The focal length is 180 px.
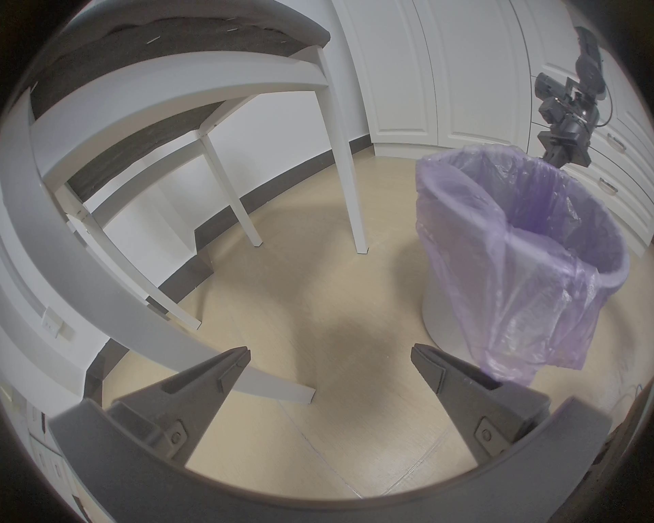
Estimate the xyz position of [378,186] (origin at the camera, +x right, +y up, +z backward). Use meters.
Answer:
(0.212, 0.301, -0.662)

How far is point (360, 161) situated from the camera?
0.959m

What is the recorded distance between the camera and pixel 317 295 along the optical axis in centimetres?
38.0

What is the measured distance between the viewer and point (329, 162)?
1033 mm

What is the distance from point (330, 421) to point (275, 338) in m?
0.184

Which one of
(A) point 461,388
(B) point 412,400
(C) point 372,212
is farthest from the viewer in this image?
(C) point 372,212

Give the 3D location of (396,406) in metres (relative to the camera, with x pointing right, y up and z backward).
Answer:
(0.102, -0.210, -0.199)

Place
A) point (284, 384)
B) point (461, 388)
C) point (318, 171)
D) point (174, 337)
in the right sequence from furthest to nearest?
point (318, 171)
point (284, 384)
point (174, 337)
point (461, 388)

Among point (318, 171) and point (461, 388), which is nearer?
point (461, 388)

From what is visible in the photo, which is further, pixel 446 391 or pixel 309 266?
pixel 309 266

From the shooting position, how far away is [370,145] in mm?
1172

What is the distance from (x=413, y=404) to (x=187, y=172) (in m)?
0.994

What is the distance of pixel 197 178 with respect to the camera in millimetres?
614

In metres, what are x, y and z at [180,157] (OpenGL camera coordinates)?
(-0.343, 0.246, -0.303)

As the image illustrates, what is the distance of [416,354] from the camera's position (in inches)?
3.31

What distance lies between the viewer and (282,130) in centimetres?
76.1

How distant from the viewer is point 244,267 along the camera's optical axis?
0.527 meters

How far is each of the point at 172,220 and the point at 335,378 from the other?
0.675 m

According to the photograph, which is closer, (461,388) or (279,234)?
(461,388)

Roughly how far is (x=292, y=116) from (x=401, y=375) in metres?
1.107

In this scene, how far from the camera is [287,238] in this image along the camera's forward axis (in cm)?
57.2

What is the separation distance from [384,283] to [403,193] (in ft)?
1.327

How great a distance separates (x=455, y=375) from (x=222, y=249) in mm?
773
